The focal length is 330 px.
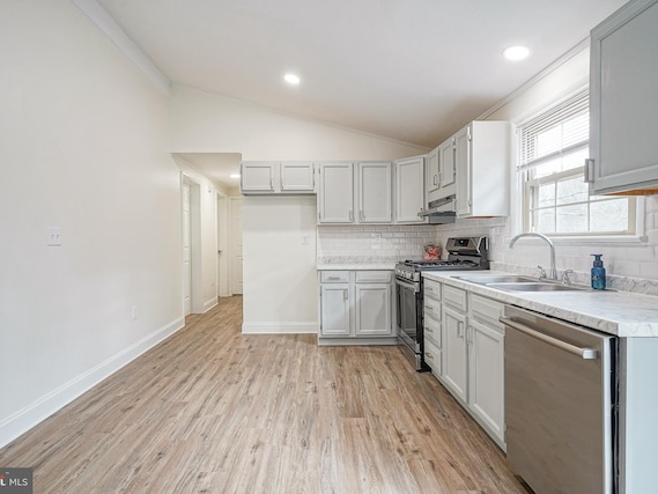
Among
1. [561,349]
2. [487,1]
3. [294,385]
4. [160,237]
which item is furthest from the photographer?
[160,237]

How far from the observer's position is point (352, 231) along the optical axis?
4.21 metres

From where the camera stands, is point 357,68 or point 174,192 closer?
point 357,68

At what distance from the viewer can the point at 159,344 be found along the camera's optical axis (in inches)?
146

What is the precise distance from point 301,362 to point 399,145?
9.46 feet

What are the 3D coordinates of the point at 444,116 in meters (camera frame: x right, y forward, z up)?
(1.15, 3.30, 1.31)

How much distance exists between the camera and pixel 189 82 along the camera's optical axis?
3897 millimetres

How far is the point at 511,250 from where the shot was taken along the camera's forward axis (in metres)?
2.70

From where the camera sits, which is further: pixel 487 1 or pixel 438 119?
pixel 438 119

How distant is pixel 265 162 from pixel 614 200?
127 inches

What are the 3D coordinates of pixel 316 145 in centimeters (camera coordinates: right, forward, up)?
(-16, 413, 128)

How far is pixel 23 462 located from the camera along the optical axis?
170 centimetres

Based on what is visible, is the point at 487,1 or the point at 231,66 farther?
the point at 231,66

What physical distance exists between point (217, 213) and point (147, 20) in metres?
4.16

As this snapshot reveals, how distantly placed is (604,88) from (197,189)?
5142mm

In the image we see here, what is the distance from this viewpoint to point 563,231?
2247mm

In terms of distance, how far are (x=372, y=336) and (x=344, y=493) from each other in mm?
2164

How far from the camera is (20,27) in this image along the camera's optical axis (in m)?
1.99

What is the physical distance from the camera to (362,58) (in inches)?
103

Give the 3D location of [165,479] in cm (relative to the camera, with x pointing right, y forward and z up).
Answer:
(-80, 158, -113)

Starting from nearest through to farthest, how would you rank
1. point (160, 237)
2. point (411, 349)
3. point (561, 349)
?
point (561, 349)
point (411, 349)
point (160, 237)

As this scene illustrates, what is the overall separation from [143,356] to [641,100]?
13.3ft

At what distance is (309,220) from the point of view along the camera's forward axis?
422 cm
